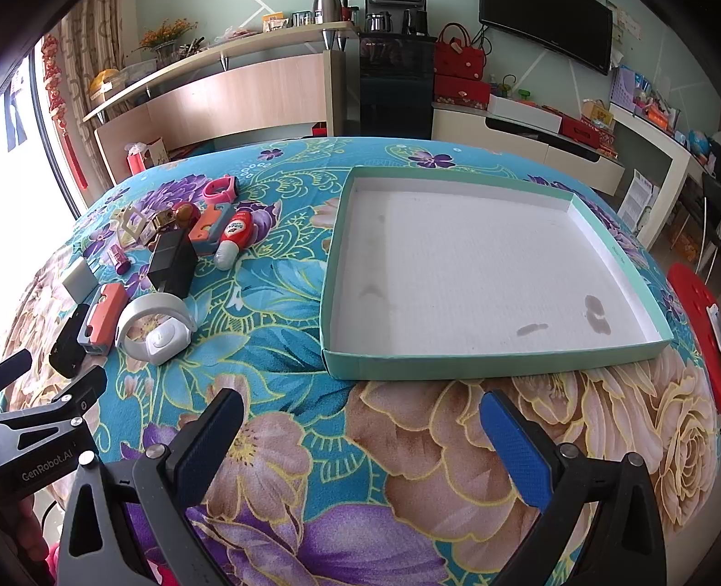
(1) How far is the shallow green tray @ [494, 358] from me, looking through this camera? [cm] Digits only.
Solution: 13.3
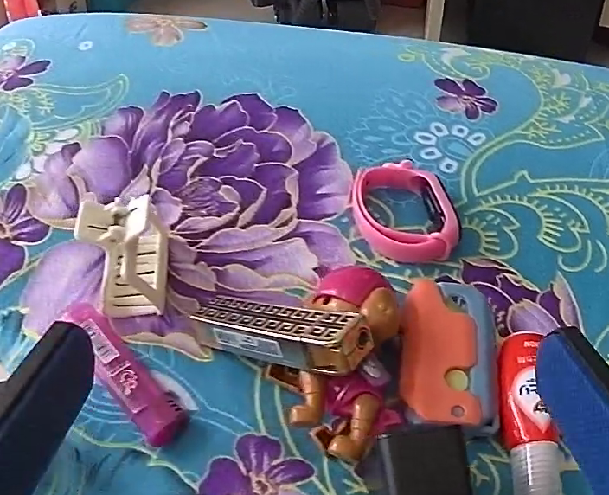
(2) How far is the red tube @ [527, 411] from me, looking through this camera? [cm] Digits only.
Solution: 19.2
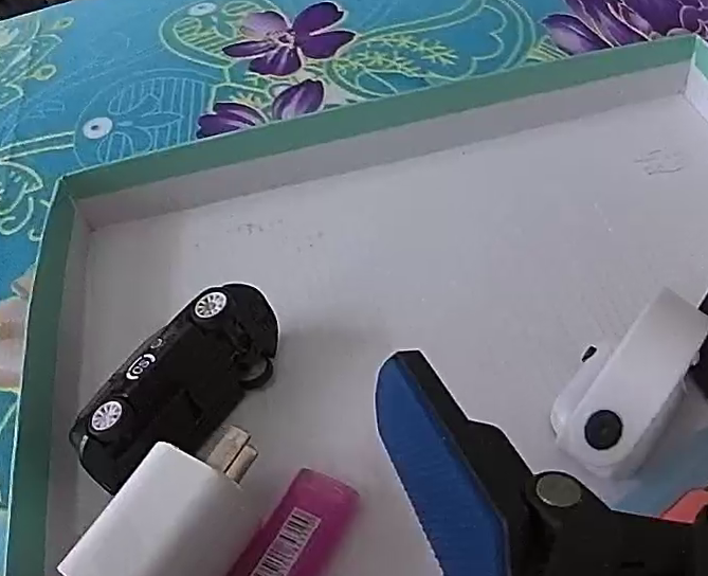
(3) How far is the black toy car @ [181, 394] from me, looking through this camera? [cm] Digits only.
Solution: 17.7
